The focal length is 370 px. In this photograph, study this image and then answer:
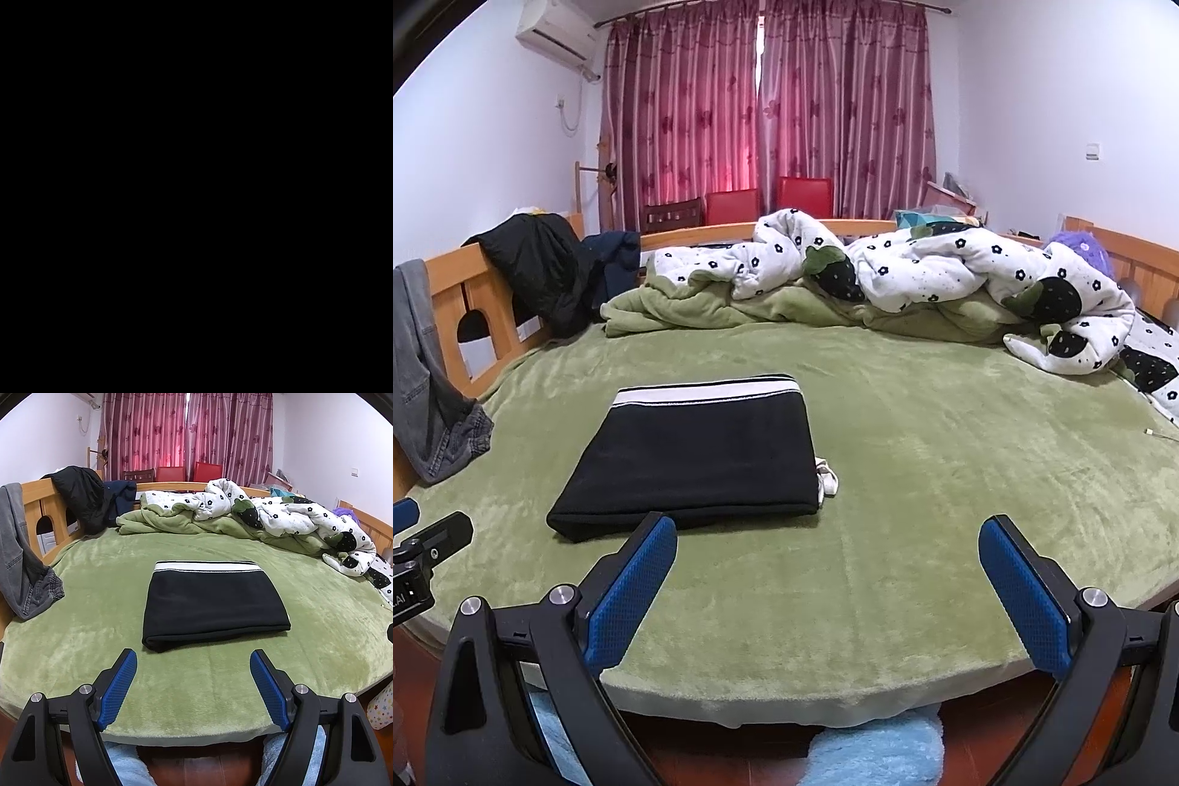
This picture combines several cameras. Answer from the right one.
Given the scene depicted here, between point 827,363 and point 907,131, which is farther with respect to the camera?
point 907,131

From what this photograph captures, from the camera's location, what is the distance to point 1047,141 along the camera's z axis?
1.213 m

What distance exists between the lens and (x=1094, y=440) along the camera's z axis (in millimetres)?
468

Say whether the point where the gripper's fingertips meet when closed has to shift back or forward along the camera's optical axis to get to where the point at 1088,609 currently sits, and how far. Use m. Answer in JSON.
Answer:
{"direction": "back", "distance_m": 0.073}

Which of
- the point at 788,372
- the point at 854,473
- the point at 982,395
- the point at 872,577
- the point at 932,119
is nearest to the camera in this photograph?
the point at 872,577

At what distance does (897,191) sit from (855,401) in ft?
7.669

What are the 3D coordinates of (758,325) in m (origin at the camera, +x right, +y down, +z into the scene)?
(-0.074, -0.176, 0.974)

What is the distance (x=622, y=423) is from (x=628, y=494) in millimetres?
166

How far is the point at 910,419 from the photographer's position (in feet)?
1.887

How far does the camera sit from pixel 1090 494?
0.370 m

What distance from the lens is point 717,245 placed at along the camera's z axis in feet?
3.955

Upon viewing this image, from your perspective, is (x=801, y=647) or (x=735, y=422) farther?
(x=735, y=422)

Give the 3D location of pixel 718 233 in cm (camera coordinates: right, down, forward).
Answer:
(-24.1, -54.3, 118.9)

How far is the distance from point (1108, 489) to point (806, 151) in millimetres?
2559

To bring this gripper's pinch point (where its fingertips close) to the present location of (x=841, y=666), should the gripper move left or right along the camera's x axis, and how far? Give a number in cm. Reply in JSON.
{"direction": "right", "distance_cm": 2.6}

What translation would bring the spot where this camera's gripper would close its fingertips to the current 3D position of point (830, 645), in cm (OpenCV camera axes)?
(1.8, 17.8, 14.4)

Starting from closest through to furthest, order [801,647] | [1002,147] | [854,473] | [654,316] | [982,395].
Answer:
[801,647], [854,473], [982,395], [654,316], [1002,147]

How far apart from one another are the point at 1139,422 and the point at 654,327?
122.5 centimetres

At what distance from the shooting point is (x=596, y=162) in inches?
84.89

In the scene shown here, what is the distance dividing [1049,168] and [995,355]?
139.1 cm

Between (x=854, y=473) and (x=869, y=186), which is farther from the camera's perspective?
(x=869, y=186)

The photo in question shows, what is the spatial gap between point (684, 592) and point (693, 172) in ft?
8.583

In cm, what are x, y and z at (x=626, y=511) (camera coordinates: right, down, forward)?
(-18.2, 13.0, 37.9)

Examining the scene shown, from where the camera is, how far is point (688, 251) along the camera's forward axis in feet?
3.861

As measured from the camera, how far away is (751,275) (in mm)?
951

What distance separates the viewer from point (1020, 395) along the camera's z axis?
61.8 centimetres

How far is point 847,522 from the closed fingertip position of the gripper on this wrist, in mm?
293
